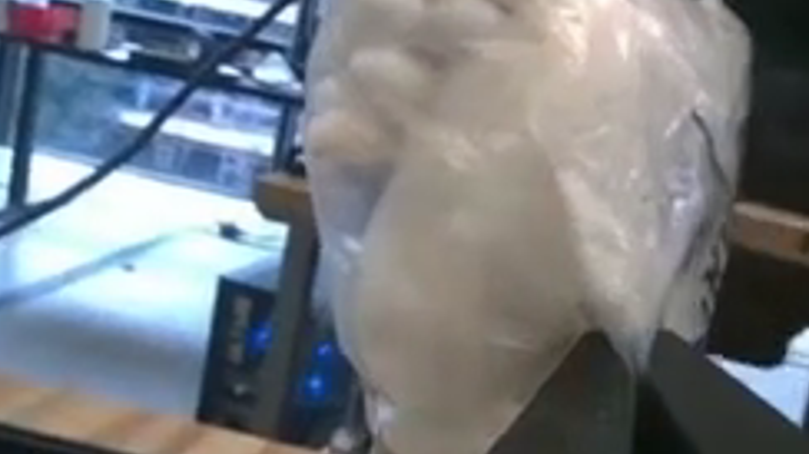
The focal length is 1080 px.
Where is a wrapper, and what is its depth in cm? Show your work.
Position in the image: (525, 71)
Edges: (307, 123), (734, 178)
Size in pixels = sqrt((734 - 307)^2 + (178 - 123)^2) = 431 px
Actual size: about 4.9 cm
Depth = focal length * actual size / size in pixels = 1080 * 4.9 / 431 = 12.3 cm
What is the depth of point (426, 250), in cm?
11.1
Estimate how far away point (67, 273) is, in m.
3.928
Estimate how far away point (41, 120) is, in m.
4.573
